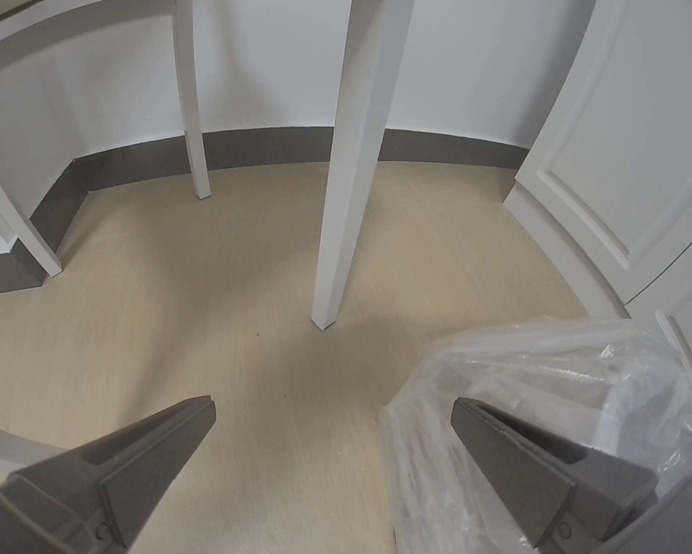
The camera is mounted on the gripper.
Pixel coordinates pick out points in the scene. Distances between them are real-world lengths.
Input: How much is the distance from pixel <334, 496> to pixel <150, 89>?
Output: Straight line: 71.6 centimeters.
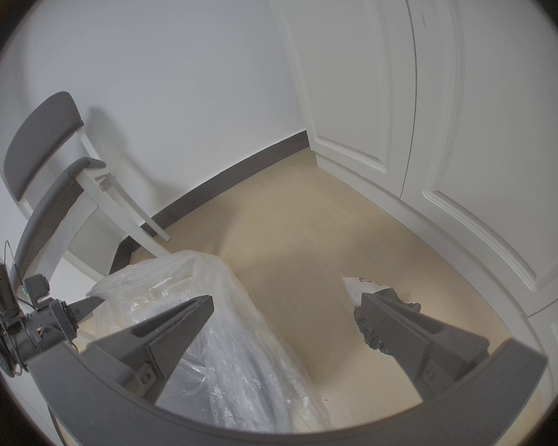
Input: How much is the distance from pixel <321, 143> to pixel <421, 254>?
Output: Straight line: 45.1 centimeters.
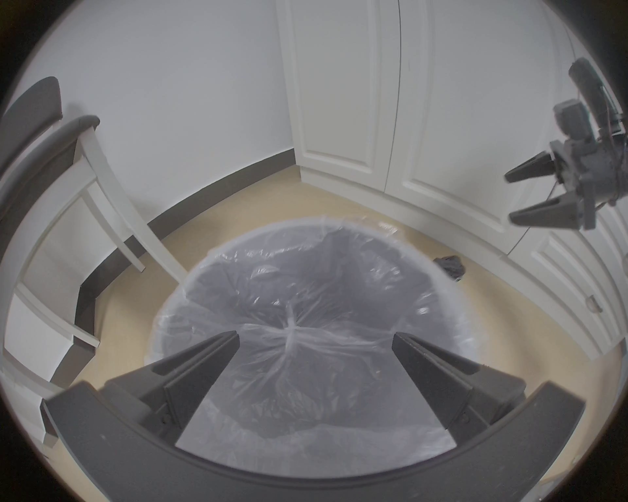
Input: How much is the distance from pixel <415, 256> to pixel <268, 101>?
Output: Straight line: 88.0 centimeters.
